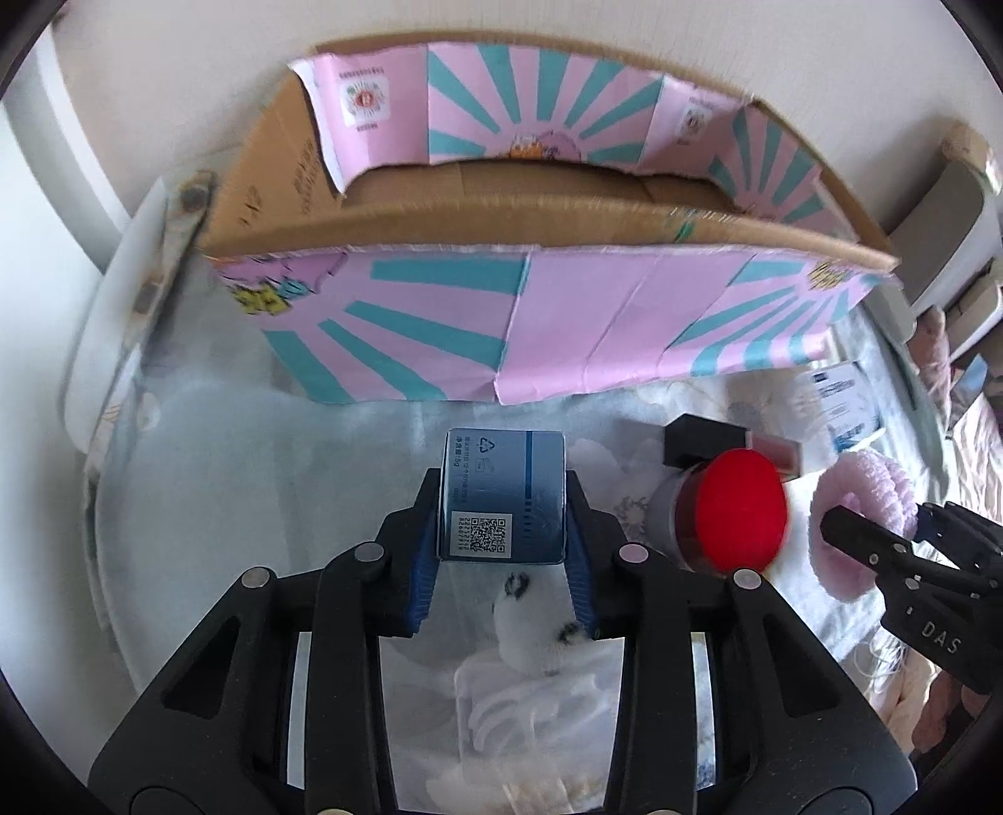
For the small blue box @ [503, 479], is its width over 2 centimetres? Answer: Yep.
Could you estimate how far the small blue box @ [503, 479] is from the camera (centimeters)? Digits only. Answer: 10.5
